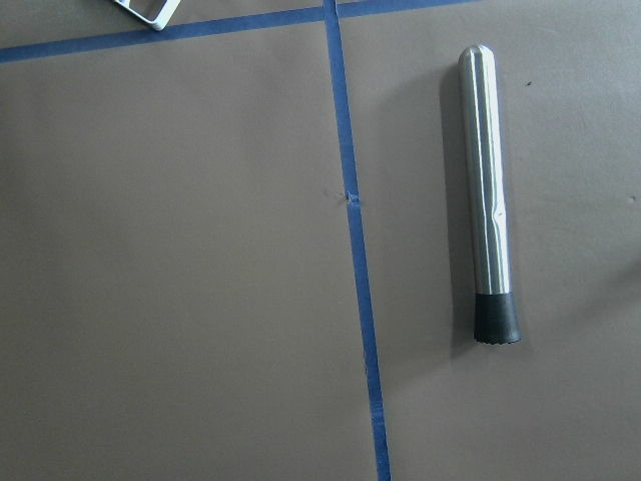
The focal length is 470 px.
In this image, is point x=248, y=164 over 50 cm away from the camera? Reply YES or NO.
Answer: NO.
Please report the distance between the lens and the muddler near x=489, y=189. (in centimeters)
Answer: 32.6 cm.
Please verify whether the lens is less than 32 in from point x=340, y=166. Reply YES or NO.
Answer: YES.
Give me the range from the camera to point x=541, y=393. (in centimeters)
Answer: 35.6 cm.
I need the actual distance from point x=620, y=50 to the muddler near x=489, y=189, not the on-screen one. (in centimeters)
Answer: 14.2 cm.
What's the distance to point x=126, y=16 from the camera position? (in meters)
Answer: 0.332 m.
